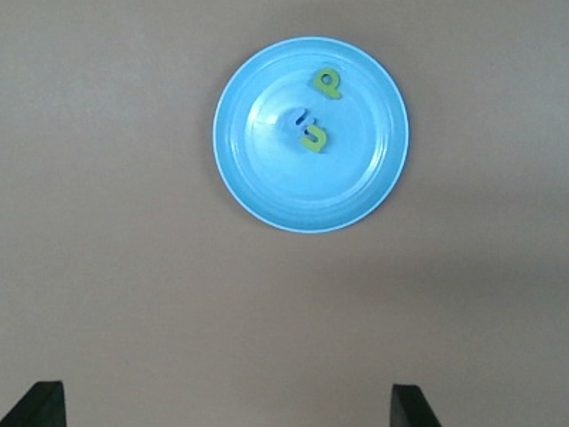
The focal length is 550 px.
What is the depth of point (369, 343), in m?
0.619
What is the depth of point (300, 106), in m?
0.581
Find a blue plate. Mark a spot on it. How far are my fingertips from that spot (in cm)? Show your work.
Where the fingertips would meet: at (227, 415), depth ≈ 16.4 cm
Blue plate: at (309, 123), depth ≈ 57.2 cm
Forward = object depth - fingertip depth = 57.2 - 16.4 = 40.8 cm
Right of the fingertips ≈ 5.9 cm
Down from the fingertips ≈ -14.9 cm
Straight-line distance = sqrt(forward^2 + right^2 + down^2) = sqrt(40.8^2 + 5.9^2 + (-14.9)^2) = 43.8 cm
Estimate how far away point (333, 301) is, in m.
0.615
